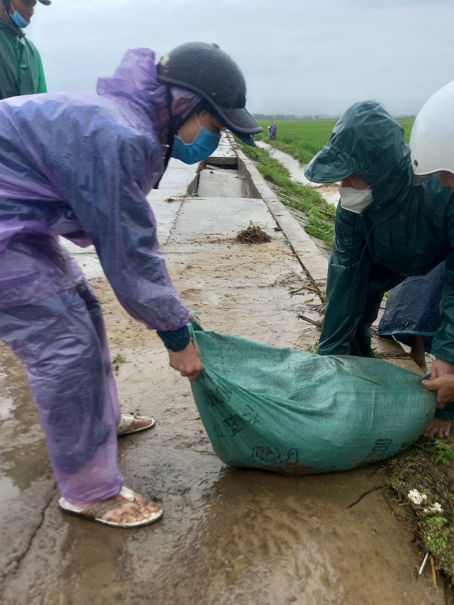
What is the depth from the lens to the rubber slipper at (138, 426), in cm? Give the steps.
Edges: (117, 425), (155, 424)
True size parallel to the image plane ≈ 15.6 cm
Size in pixels = √((155 − 117)² + (425 − 424)²) = 38 px
Focal length ≈ 560 px
Distance = focal length × true size / size in pixels = 560 × 15.6 / 38 = 229.9 cm
